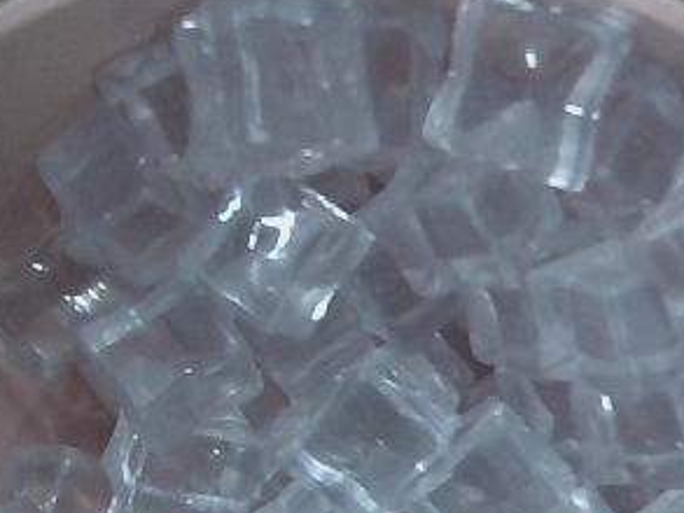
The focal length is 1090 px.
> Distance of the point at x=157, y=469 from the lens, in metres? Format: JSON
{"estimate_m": 0.212}
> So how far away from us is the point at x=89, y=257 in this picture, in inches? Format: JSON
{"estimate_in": 7.7}
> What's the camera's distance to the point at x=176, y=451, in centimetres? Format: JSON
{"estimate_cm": 20.9}
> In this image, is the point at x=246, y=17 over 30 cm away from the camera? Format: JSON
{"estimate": false}
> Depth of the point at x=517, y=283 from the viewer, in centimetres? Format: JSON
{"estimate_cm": 18.5}
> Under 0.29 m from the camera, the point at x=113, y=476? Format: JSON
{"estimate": true}
